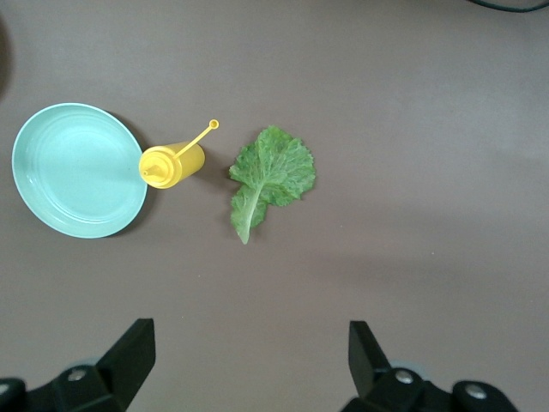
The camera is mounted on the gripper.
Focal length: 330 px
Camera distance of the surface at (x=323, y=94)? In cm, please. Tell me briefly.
Looks like 47.9 cm.
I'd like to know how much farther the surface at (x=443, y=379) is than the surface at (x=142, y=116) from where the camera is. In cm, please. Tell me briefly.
9.9 cm.
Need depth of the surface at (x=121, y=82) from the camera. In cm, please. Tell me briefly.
It's 47.8 cm away.
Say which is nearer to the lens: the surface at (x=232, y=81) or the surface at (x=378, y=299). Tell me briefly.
It's the surface at (x=232, y=81).
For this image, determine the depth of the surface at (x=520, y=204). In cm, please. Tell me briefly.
It's roughly 51.3 cm from the lens.
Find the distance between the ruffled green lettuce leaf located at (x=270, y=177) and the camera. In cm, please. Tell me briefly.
Approximately 48.5 cm.
